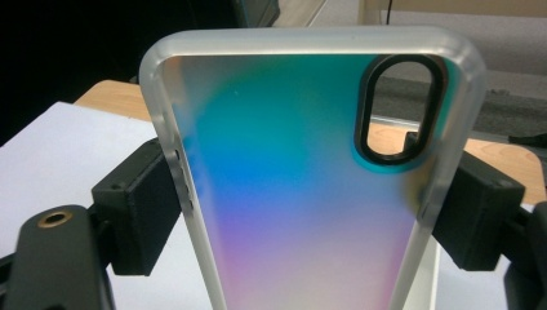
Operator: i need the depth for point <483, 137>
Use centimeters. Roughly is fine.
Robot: 117
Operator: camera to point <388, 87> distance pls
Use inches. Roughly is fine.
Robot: 57
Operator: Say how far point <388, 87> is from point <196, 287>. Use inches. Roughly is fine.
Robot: 56
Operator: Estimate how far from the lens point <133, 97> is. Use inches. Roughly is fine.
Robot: 22
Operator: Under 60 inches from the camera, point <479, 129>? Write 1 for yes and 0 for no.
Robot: 1
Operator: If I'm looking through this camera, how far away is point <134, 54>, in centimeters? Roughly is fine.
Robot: 149
